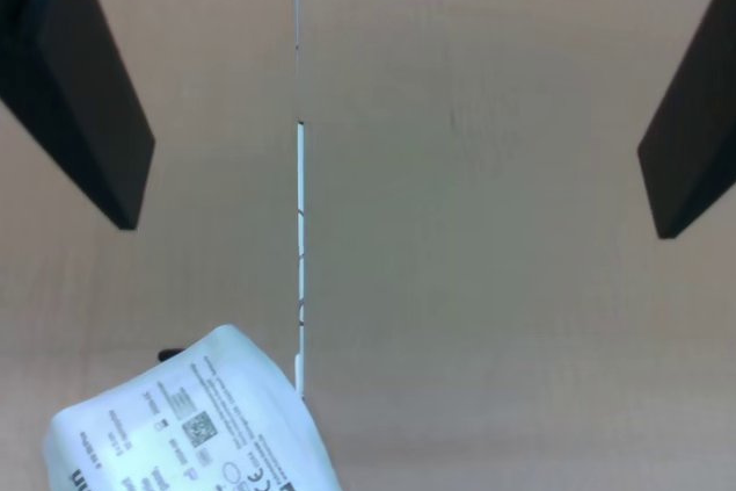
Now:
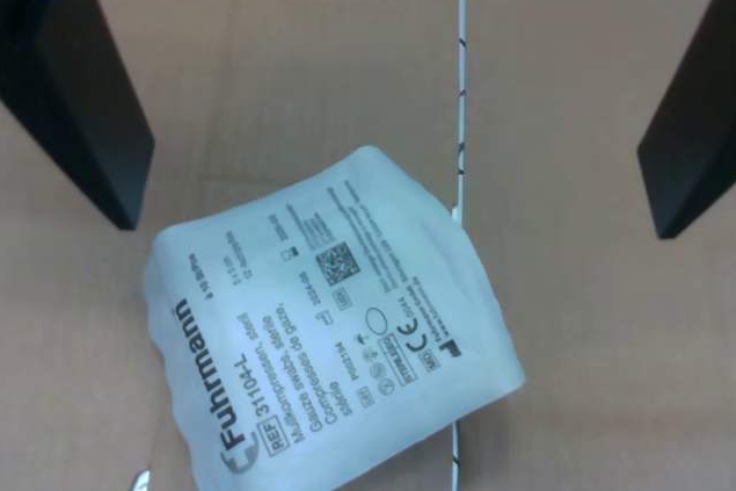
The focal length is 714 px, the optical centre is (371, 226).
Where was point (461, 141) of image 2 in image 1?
[302, 296]
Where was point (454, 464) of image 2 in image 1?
out of view
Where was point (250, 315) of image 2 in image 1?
[132, 478]
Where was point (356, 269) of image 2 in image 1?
[214, 432]
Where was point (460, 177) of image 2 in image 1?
[301, 328]
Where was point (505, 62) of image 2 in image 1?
[335, 226]
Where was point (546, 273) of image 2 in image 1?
[369, 403]
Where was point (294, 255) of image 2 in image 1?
[165, 426]
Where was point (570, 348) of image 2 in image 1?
[387, 463]
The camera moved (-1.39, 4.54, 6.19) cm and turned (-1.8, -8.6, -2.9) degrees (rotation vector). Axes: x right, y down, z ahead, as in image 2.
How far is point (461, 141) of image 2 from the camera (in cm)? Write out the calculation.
In image 1: (302, 296)
Lens distortion: small
Without the rotation = (302, 296) rotated by (1.8, 8.6, 2.9) degrees = (407, 272)
Parallax in y = 272 − 141 = 131 px
Pixels from centre = 272 − 226 = 46 px
Depth = (focal length × move down − pixels from centre × move ahead) ÷ parallax = (714 × 4.54 − 46 × 6.19) ÷ 131 = (3241.56 − 284.74) ÷ 131 = 2956.82 ÷ 131 = 22.6 cm
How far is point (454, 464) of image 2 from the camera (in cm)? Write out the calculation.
In image 1: out of view, so can't triangulate
Depth ≈ 18.2 cm
